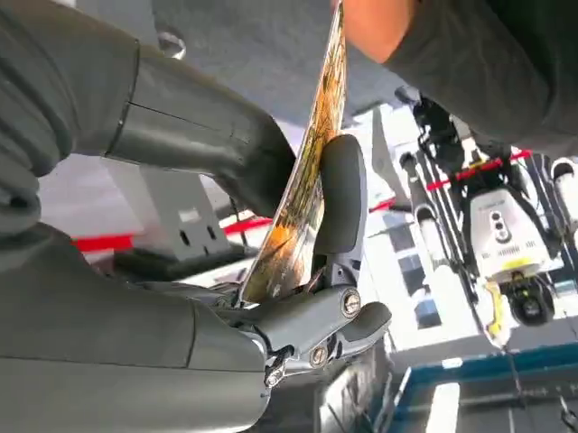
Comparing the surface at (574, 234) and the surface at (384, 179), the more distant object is the surface at (384, 179).
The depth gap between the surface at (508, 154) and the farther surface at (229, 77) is 0.55 m.
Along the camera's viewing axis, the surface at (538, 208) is 1.60 m out.
